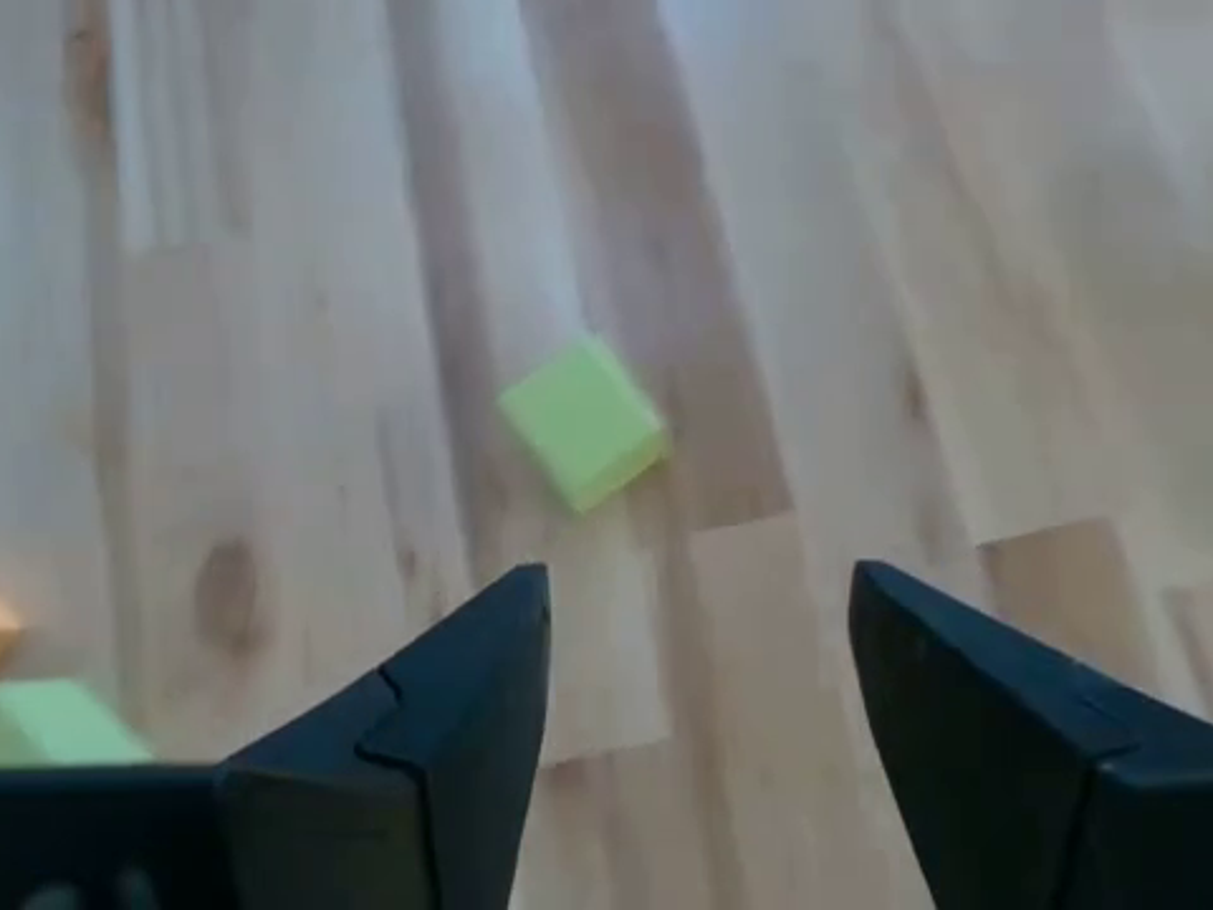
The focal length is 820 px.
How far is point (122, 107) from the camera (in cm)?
26.0
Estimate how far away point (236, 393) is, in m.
0.23
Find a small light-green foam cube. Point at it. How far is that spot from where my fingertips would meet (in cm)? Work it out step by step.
Where the fingertips would meet: pixel (711, 598), depth ≈ 10.9 cm
Small light-green foam cube: pixel (579, 413), depth ≈ 19.8 cm
Ahead = object depth − fingertip depth = 19.8 − 10.9 = 8.9 cm
Right of the fingertips ≈ -2.3 cm
Down from the fingertips ≈ -2.9 cm
Distance = √(ahead² + right² + down²) = √(8.9² + (-2.3)² + (-2.9)²) = 9.6 cm
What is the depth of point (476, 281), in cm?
24.0
